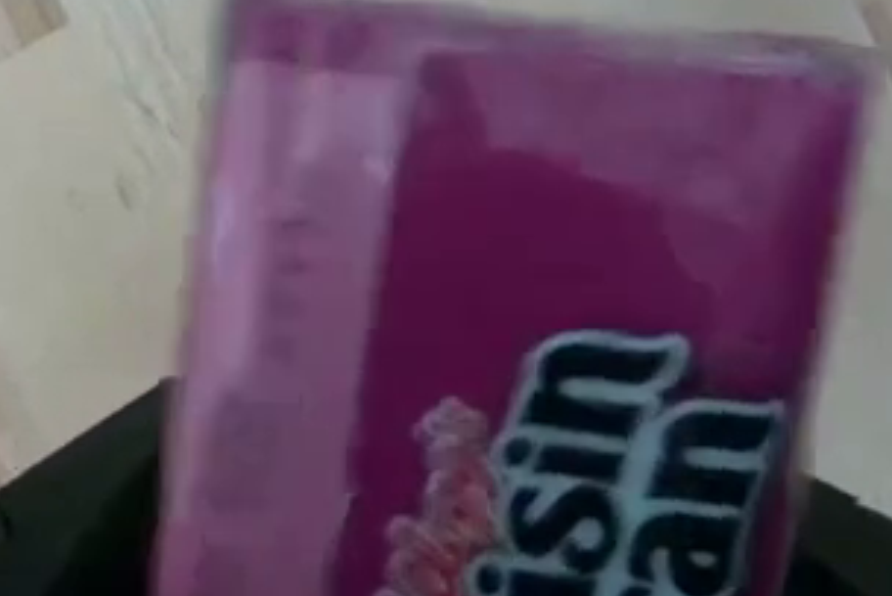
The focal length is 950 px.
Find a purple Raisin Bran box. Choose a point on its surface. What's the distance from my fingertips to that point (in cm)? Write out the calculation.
Where the fingertips would meet: pixel (395, 421), depth ≈ 11.0 cm
Purple Raisin Bran box: pixel (517, 236), depth ≈ 6.0 cm
Forward = object depth - fingertip depth = 6.0 - 11.0 = -5.0 cm
Right of the fingertips ≈ 0.3 cm
Down from the fingertips ≈ -2.0 cm
Straight-line distance = sqrt(forward^2 + right^2 + down^2) = sqrt((-5.0)^2 + 0.3^2 + (-2.0)^2) = 5.4 cm
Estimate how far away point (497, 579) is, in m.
0.06
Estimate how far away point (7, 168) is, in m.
0.19
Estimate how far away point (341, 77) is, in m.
0.06
